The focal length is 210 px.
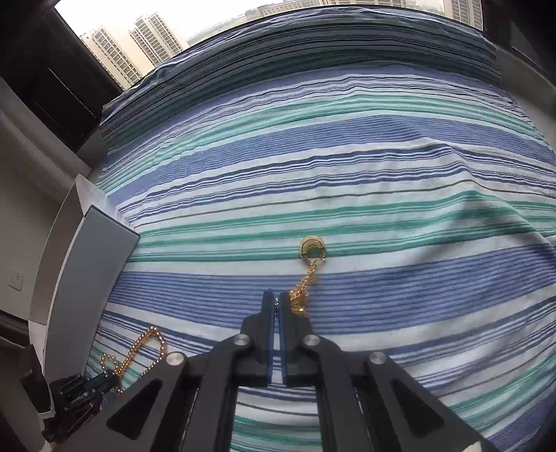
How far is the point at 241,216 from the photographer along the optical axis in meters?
0.235

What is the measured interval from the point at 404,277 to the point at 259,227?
149mm

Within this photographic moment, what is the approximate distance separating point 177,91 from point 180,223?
39.5 centimetres

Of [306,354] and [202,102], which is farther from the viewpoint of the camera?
[202,102]

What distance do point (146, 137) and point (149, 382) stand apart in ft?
2.042

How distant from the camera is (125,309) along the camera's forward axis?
0.243 m

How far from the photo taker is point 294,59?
1.090 ft

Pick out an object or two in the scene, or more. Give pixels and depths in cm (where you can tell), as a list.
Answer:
- gold chain [305, 281]
- gold ring [312, 245]
- box [93, 278]: 23.3 cm

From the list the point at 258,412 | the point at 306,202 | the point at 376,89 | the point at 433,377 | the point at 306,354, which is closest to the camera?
the point at 306,354

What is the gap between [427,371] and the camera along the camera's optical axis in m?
0.115

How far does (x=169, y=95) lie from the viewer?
40.9 cm

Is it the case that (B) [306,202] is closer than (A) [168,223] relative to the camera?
Yes

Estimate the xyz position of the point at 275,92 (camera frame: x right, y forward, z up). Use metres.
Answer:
(0.000, 0.332, 0.276)

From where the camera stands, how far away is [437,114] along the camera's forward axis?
0.203 metres

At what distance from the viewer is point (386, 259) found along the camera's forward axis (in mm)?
167

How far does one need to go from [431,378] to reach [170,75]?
69.8 centimetres

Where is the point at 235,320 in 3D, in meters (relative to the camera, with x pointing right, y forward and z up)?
(-0.038, 0.189, -0.076)

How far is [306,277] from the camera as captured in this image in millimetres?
184
